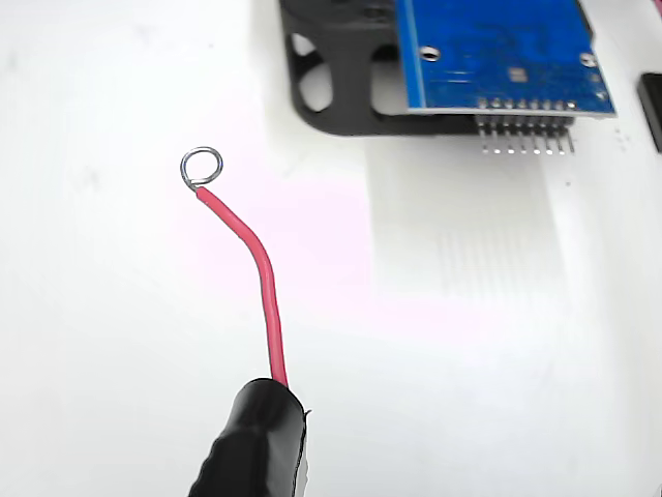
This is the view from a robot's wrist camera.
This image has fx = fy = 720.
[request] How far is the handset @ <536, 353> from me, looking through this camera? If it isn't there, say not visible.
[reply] not visible
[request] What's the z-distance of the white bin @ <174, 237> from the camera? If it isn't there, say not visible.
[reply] not visible
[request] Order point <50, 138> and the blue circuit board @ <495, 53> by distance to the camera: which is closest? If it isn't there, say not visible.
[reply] The blue circuit board @ <495, 53>
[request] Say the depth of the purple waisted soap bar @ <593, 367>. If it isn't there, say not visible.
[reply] not visible
